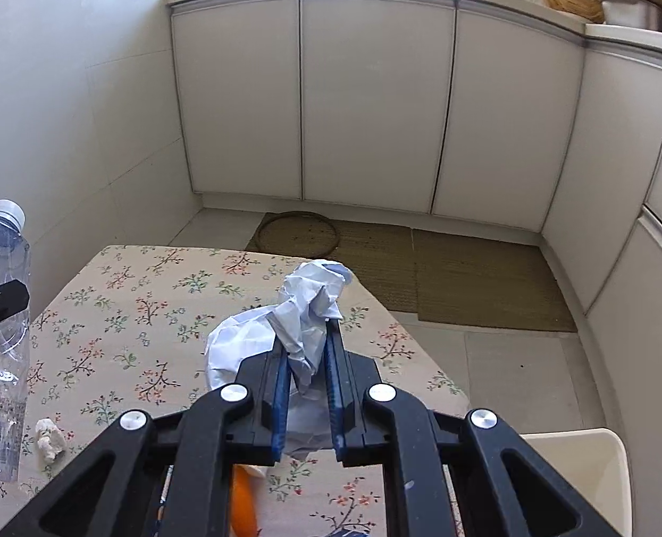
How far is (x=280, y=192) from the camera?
1.02 m

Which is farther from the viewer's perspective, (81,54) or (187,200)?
(187,200)

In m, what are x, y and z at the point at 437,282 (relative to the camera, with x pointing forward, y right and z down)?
(0.866, 0.291, 0.040)

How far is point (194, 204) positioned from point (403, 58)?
84.5cm

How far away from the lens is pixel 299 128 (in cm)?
86.9

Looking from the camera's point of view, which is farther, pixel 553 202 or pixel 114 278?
pixel 553 202

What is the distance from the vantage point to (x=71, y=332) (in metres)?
0.35

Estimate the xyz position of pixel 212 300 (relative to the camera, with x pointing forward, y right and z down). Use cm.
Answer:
(41.7, -15.7, 4.4)

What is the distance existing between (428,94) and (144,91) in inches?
30.19

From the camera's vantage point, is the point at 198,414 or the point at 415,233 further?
the point at 415,233

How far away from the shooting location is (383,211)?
1025 mm

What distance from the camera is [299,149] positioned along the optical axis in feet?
2.99

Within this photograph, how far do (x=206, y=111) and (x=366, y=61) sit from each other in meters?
0.50

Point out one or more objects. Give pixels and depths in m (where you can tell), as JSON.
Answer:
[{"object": "floral tablecloth", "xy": [127, 314], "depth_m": 0.386}, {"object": "white scrap", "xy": [49, 440]}]

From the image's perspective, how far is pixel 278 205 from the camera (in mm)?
1071

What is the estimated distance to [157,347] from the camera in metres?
0.35

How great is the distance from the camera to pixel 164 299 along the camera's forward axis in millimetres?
409

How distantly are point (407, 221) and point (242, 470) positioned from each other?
91.5 cm
